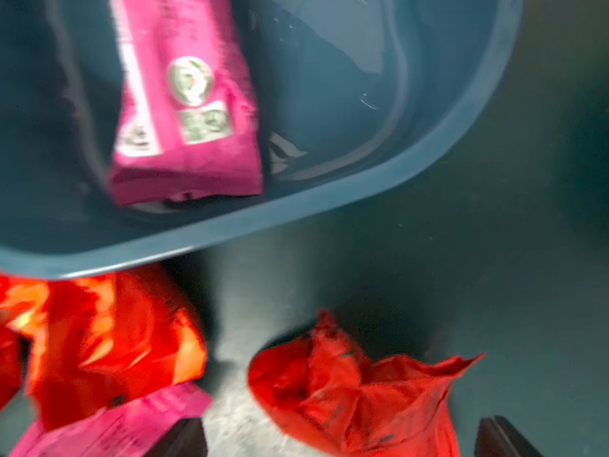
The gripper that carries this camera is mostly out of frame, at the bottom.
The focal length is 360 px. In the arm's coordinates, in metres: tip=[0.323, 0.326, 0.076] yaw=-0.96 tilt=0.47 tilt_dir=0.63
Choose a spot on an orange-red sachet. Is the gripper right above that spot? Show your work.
Orange-red sachet: pixel (363, 410)
Going straight down, the gripper lands at: (337, 423)
Error right in the picture ≈ 0.008 m
Error up in the picture ≈ 0.003 m
Picture right, in the arm's axes = (cos(yaw), sin(yaw)) = (cos(-0.96), sin(-0.96)) = (0.574, -0.819)
Picture up, in the arm's axes = (-sin(yaw), cos(yaw)) = (0.819, 0.574)
Move = error right × picture right + error up × picture up = 0.008 × (0.574, -0.819) + 0.003 × (0.819, 0.574) = (0.007, -0.005) m
Target = tip + move = (0.323, 0.326) + (0.007, -0.005) = (0.330, 0.321) m
Length of the move = √(0.007² + (-0.005)²) = 0.009 m
Lined up (within 0.02 m)? 0.009 < 0.02, so yes
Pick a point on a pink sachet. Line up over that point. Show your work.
Pink sachet: pixel (185, 149)
Going straight down, the gripper lands at: (337, 423)
Error right in the picture ≈ -0.053 m
Error up in the picture ≈ 0.082 m
Picture right, in the arm's axes = (cos(yaw), sin(yaw)) = (cos(-0.96), sin(-0.96)) = (0.574, -0.819)
Picture up, in the arm's axes = (-sin(yaw), cos(yaw)) = (0.819, 0.574)
Move = error right × picture right + error up × picture up = -0.053 × (0.574, -0.819) + 0.082 × (0.819, 0.574) = (0.037, 0.090) m
Target = tip + move = (0.323, 0.326) + (0.037, 0.090) = (0.360, 0.416) m
Length of the move = √(0.037² + 0.090²) = 0.097 m
Lined up before the move (within 0.02 m)? 0.097 ≥ 0.02, so no
